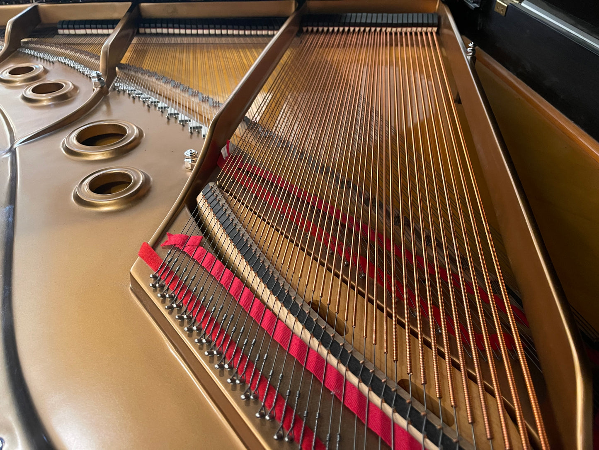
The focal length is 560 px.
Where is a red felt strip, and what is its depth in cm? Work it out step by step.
Location: (352, 222)
Edge pixels: (220, 157), (527, 321)
Size in the image = √((527 − 220)² + (321 − 157)²) = 348 px
Actual size ≈ 41.6 cm
Depth = focal length × actual size ÷ size in the image = 560 × 41.6 ÷ 348 = 66.9 cm
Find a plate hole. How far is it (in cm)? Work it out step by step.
Location: (101, 134)
Edge pixels: (76, 138), (126, 130)
Size in the image = √((126 − 76)² + (138 − 130)²) = 51 px
Actual size ≈ 7.3 cm
Depth = focal length × actual size ÷ size in the image = 560 × 7.3 ÷ 51 = 80.2 cm
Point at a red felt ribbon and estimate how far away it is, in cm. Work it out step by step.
Location: (363, 262)
Edge pixels: (221, 161), (523, 343)
Size in the image = √((523 − 221)² + (343 − 161)²) = 353 px
Actual size ≈ 38.6 cm
Depth = focal length × actual size ÷ size in the image = 560 × 38.6 ÷ 353 = 61.2 cm
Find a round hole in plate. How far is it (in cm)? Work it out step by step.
Location: (102, 140)
Edge pixels: (62, 145), (142, 133)
Size in the image = √((142 − 62)² + (145 − 133)²) = 81 px
Actual size ≈ 11.3 cm
Depth = focal length × actual size ÷ size in the image = 560 × 11.3 ÷ 81 = 78.1 cm
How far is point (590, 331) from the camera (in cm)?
60.2
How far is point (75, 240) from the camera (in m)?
0.631
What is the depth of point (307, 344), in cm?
52.8
